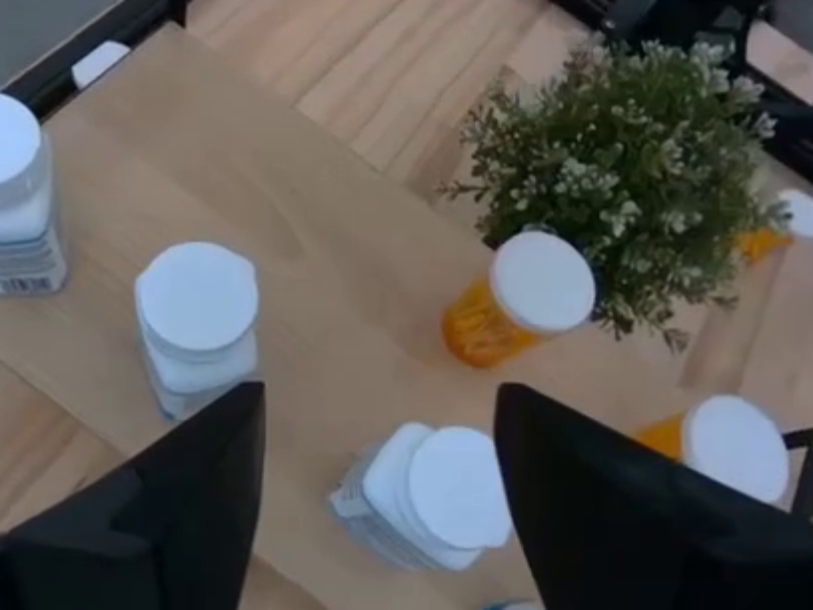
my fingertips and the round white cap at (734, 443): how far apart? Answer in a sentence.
The fingertips are 223 mm from the round white cap at (734, 443).
